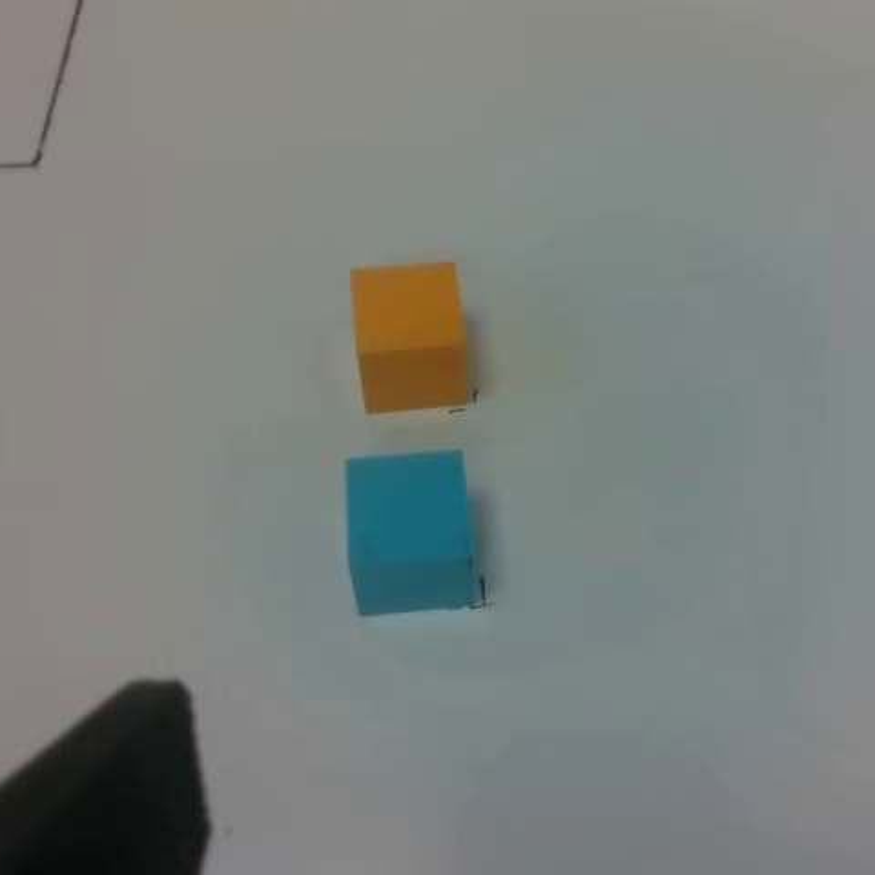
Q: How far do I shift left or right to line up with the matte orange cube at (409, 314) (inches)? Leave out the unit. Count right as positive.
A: -1.8
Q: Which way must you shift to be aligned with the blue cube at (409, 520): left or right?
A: left
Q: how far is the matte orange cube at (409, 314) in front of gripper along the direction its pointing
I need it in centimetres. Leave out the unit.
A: 29.1
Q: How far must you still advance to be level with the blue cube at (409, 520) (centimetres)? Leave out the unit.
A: 22.2
